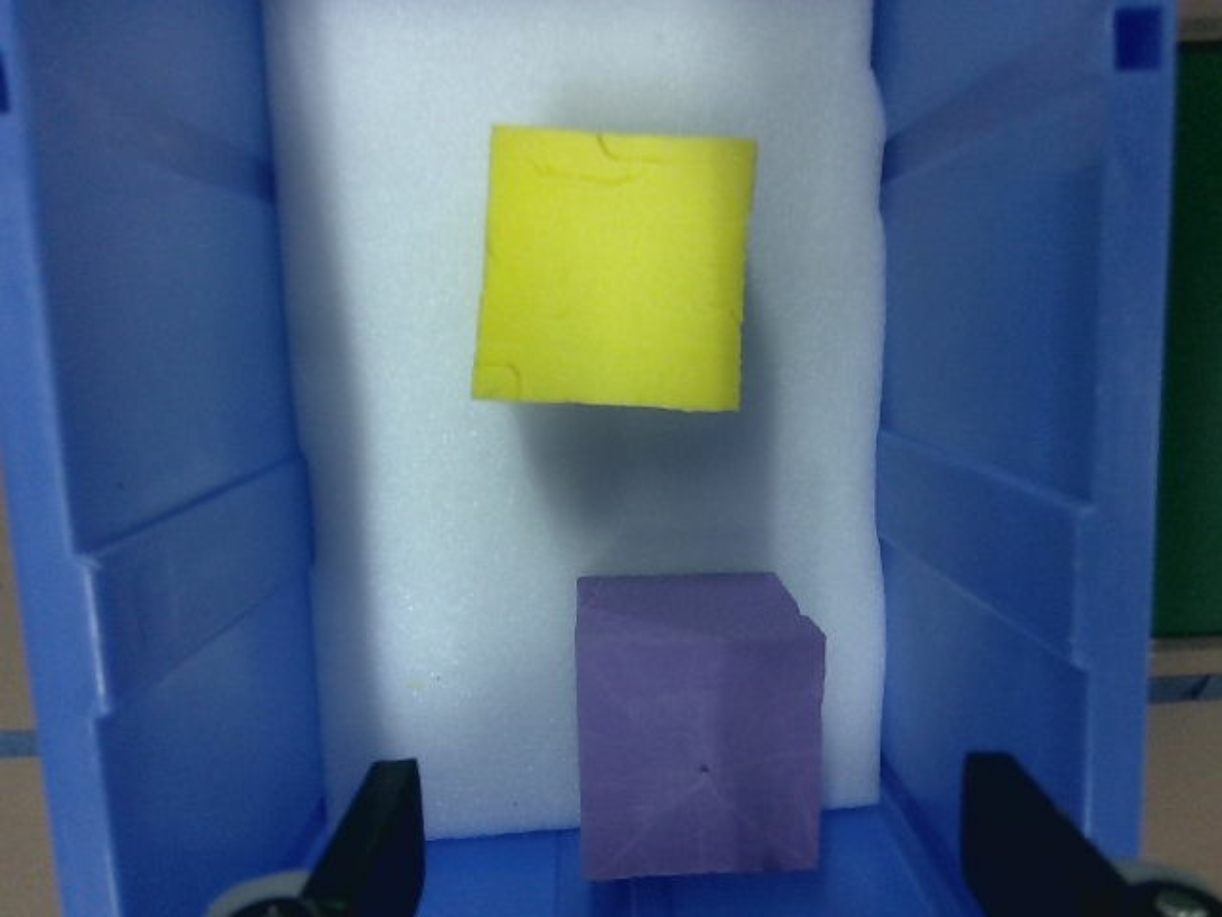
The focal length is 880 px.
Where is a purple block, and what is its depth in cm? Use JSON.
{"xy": [699, 725], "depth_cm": 20.8}
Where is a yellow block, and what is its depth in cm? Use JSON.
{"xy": [611, 266], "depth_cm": 19.3}
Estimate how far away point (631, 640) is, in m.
0.207
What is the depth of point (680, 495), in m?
0.263
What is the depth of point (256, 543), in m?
0.224
